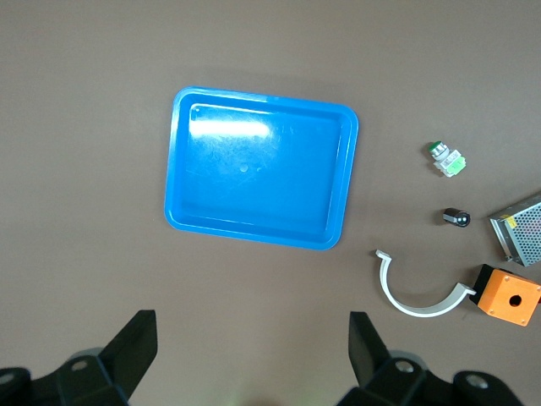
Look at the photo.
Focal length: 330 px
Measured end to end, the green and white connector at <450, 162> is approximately 68 mm.
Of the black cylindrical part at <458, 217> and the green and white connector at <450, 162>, the green and white connector is less tall.
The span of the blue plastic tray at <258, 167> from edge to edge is 334 mm.
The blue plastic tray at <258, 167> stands 27 mm high.
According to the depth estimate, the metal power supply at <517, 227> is 572 mm from the camera.
